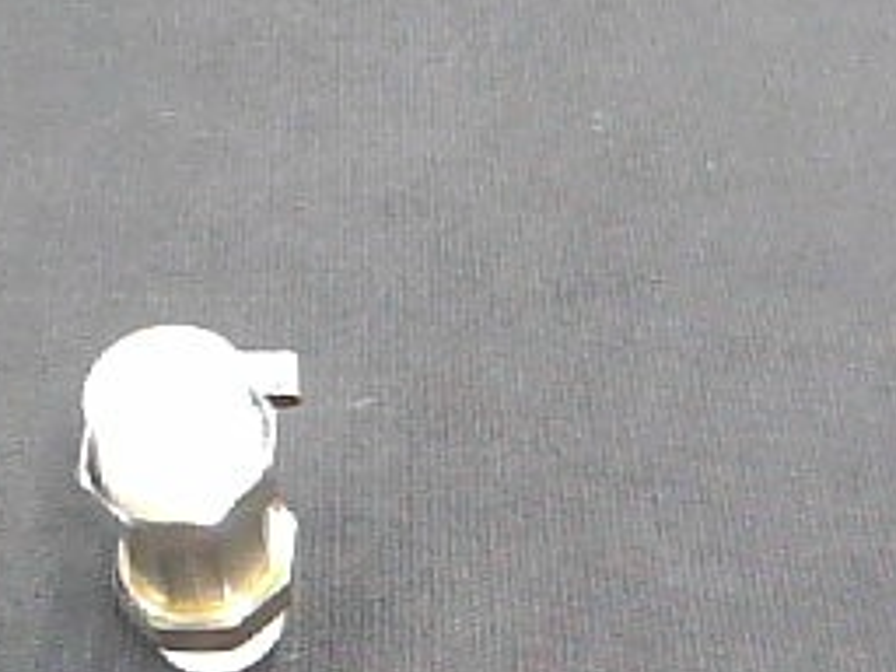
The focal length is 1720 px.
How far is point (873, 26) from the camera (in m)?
0.585
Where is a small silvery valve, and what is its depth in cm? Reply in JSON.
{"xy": [183, 428], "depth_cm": 35.6}
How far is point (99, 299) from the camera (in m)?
0.493
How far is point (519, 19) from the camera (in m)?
0.580
